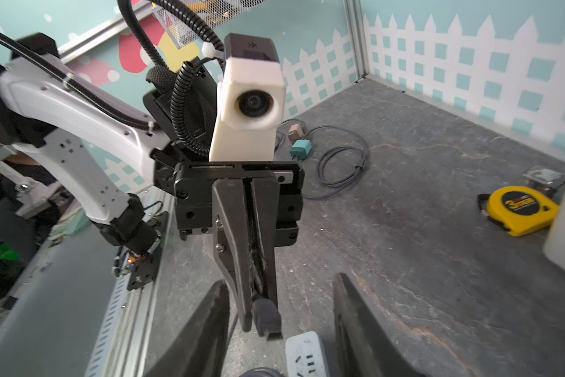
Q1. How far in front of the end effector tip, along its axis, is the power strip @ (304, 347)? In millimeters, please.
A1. 92 mm

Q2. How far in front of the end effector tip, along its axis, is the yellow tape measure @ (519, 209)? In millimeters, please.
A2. 169 mm

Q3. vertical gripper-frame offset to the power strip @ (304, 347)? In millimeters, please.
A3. down 212 mm

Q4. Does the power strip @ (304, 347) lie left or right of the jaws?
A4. right

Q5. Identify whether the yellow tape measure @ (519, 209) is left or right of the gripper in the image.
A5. right

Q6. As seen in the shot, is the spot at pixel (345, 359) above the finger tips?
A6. no

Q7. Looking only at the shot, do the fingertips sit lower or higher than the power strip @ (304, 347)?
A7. higher

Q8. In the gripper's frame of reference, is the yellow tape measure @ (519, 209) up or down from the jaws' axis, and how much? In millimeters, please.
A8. down 77 mm

